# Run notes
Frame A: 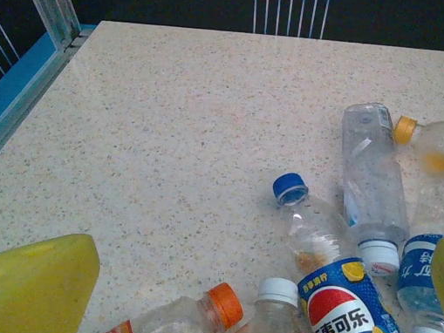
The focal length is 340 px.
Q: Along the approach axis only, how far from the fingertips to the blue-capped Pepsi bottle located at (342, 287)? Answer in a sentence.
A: Looking down the gripper's axis, the fingertips are behind the blue-capped Pepsi bottle located at (342, 287) by 9.3 centimetres.
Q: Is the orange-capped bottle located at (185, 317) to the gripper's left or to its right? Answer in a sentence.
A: The lateral correction needed for the orange-capped bottle located at (185, 317) is to the left.
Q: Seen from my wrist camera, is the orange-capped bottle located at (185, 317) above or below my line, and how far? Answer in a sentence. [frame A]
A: The gripper's vertical error to the orange-capped bottle located at (185, 317), expressed in its own frame, is 14.7 centimetres down.
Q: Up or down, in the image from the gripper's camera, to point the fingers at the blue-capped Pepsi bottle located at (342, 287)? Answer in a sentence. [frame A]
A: In the gripper's camera frame, the direction toward the blue-capped Pepsi bottle located at (342, 287) is down.
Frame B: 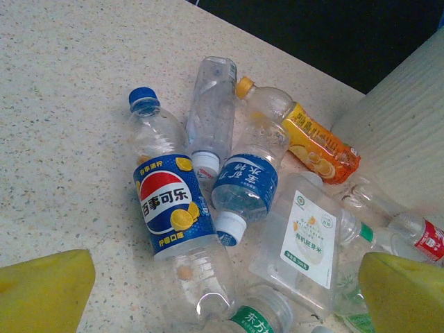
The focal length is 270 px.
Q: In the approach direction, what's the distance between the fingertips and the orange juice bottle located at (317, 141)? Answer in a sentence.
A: Only counting the approach direction, the orange juice bottle located at (317, 141) is forward of the fingertip plane by 28.0 centimetres.
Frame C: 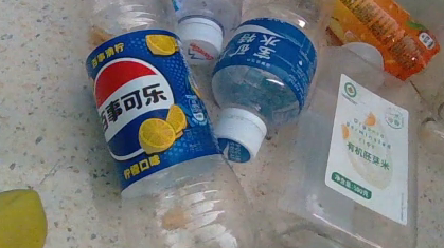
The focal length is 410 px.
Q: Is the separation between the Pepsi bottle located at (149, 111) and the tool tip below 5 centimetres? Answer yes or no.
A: No.
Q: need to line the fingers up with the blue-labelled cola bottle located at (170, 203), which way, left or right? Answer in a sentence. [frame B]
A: Compared with the jaws, the blue-labelled cola bottle located at (170, 203) is off to the left.
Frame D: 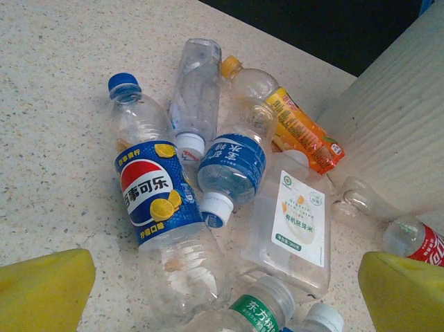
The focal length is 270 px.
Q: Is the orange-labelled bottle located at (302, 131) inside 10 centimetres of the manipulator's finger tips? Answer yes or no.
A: No.
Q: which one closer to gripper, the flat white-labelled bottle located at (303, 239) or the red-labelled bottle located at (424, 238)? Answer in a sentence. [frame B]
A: From the fingertips, the nearer of the flat white-labelled bottle located at (303, 239) and the red-labelled bottle located at (424, 238) is the flat white-labelled bottle.
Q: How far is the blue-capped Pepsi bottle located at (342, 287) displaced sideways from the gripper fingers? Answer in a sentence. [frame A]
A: To be in line with the blue-capped Pepsi bottle located at (342, 287), the fingertips should slide 5.5 centimetres to the right.
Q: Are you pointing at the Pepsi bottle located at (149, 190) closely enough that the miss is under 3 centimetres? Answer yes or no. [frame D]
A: No.
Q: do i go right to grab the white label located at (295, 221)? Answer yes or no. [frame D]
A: Yes.
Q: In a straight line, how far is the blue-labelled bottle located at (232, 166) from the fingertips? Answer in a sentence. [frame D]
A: The distance from the fingertips to the blue-labelled bottle located at (232, 166) is 16.1 centimetres.
